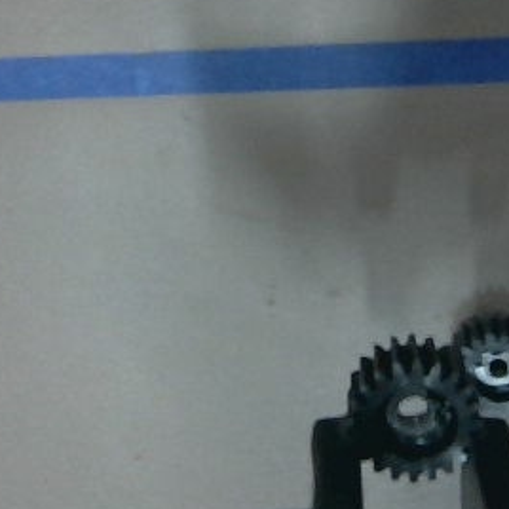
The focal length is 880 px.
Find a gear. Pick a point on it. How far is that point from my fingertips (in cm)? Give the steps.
Where the fingertips would meet: pixel (409, 472), depth ≈ 16.0 cm
Gear: pixel (414, 411), depth ≈ 15.7 cm
Ahead = object depth − fingertip depth = 15.7 − 16.0 = -0.3 cm
Right of the fingertips ≈ 0.1 cm
Down from the fingertips ≈ -1.2 cm
Distance = √(ahead² + right² + down²) = √((-0.3)² + 0.1² + (-1.2)²) = 1.2 cm
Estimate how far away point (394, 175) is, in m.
0.189
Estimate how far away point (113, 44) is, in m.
0.188
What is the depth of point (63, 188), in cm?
19.8
